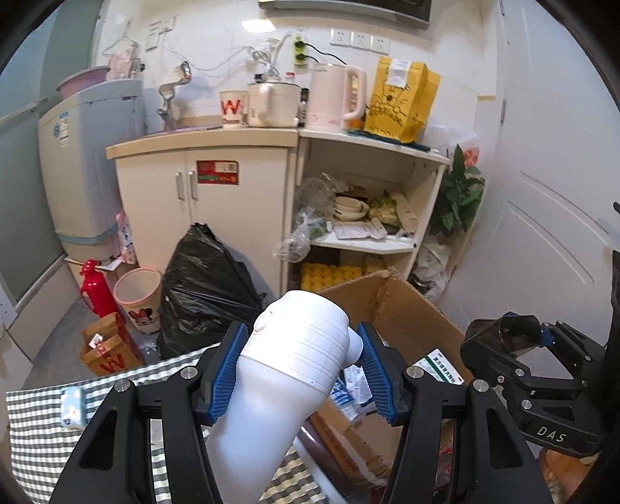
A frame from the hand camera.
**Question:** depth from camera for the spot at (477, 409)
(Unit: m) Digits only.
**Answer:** 0.050

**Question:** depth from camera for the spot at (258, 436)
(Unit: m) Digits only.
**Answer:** 0.074

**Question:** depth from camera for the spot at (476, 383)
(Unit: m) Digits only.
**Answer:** 0.062

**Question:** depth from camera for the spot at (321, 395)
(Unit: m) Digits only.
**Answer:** 0.085

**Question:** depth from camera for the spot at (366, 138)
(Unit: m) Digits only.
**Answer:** 0.613

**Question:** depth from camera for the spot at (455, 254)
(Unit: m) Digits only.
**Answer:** 1.006

